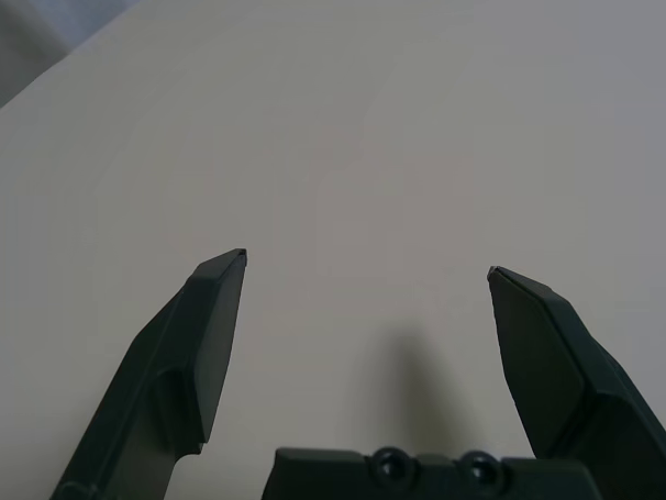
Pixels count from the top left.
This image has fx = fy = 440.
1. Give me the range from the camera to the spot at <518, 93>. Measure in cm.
About 27.0 cm from the camera.
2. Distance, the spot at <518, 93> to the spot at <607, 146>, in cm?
Around 7.3 cm, point to point.
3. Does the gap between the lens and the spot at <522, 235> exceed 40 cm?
No
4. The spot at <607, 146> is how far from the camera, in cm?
The depth is 21.7 cm.
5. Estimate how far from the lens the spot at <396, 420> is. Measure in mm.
I'd estimate 152 mm.
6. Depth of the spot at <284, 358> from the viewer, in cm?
I'd estimate 17.9 cm.
